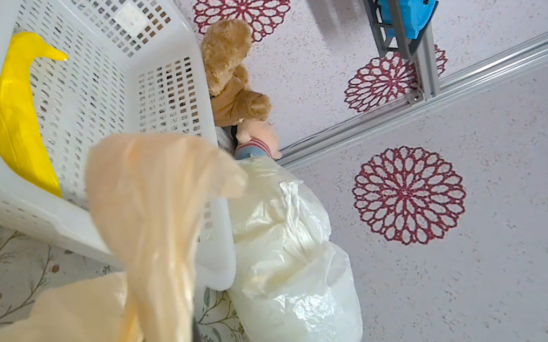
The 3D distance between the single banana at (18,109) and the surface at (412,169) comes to 84.8 centimetres.
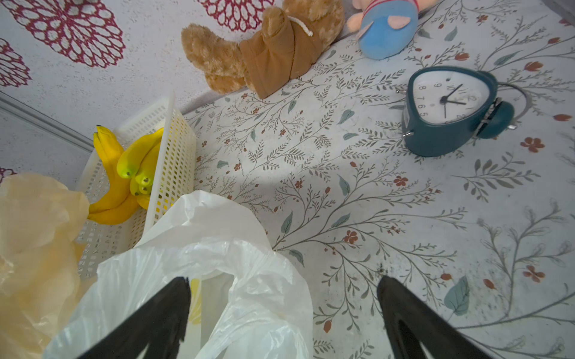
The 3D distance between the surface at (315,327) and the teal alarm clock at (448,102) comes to 27.3 centimetres.
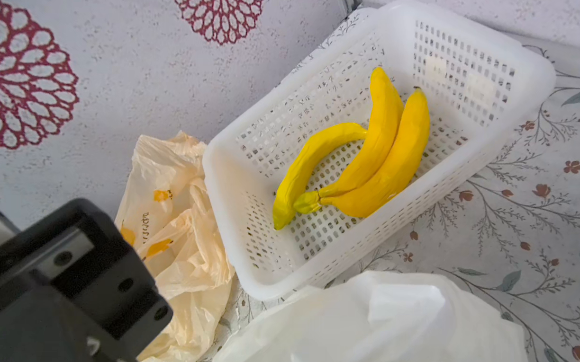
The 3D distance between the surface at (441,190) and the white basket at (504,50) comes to 14.2 centimetres.
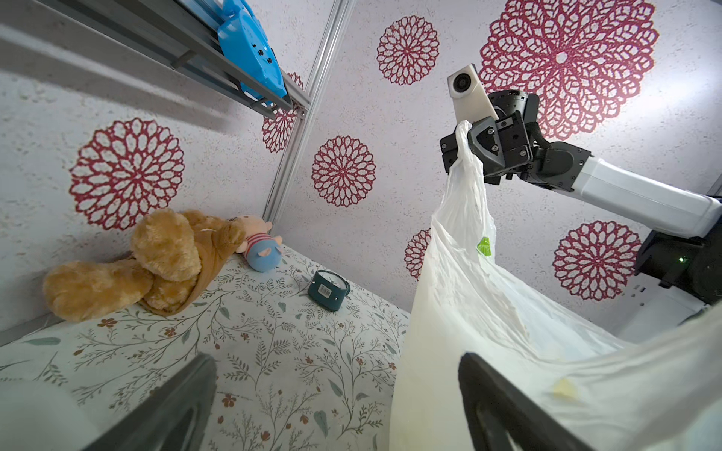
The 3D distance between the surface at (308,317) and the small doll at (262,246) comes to 18.5 centimetres.
